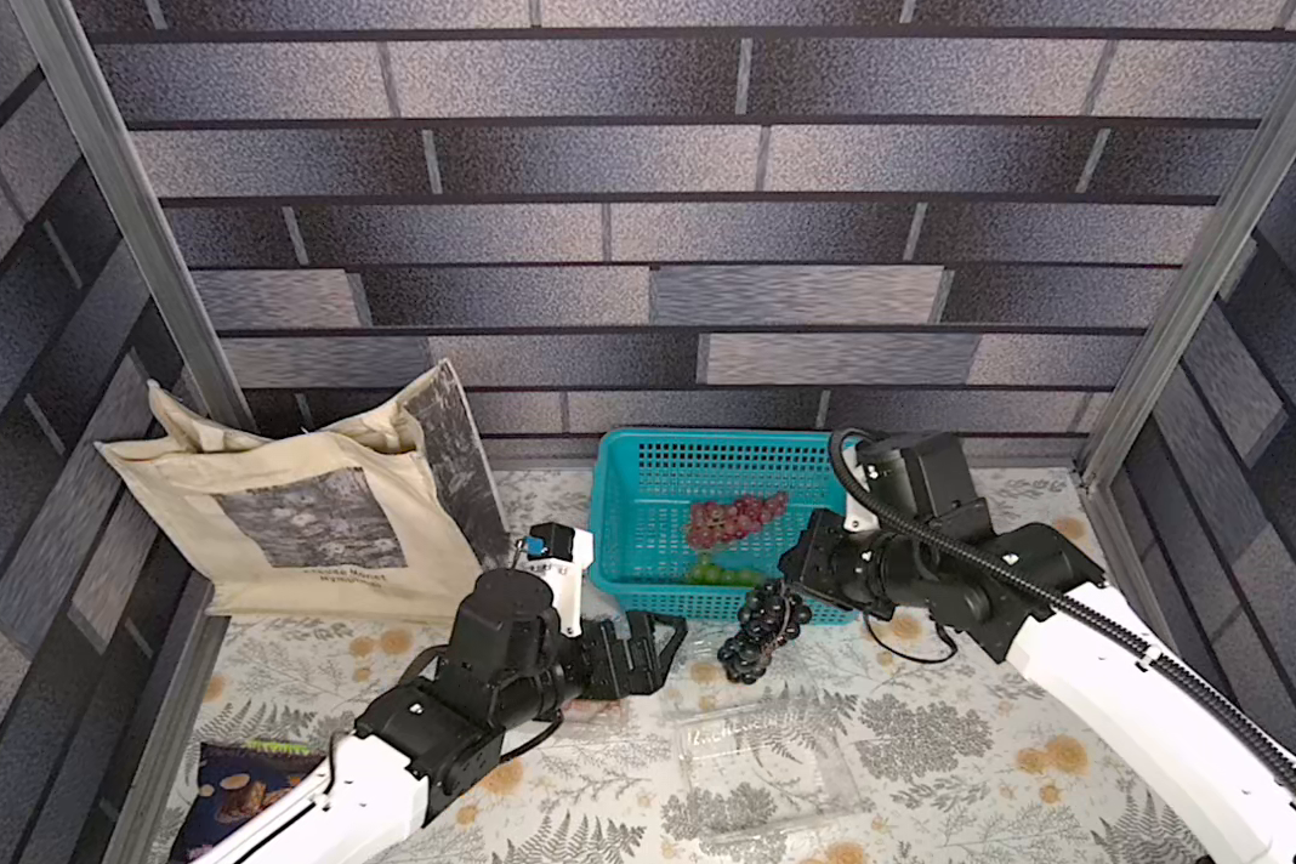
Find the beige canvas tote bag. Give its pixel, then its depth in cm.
(393, 511), 94.9 cm
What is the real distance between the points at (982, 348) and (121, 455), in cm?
100.9
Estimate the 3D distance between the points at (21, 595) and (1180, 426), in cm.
128.7
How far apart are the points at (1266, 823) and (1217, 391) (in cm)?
76.4
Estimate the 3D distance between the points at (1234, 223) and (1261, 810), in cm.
78.9
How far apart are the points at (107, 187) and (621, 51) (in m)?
0.55
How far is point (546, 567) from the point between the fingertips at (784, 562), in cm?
22.7
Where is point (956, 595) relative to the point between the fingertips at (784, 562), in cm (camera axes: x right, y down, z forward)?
6.4, 1.6, -25.2
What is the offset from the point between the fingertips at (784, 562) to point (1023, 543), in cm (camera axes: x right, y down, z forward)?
10.9, -1.7, -24.4
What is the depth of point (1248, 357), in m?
0.98
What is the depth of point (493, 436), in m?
1.24
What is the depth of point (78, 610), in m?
0.89
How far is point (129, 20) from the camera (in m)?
0.83
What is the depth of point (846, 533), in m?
0.71
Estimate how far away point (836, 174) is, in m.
0.96
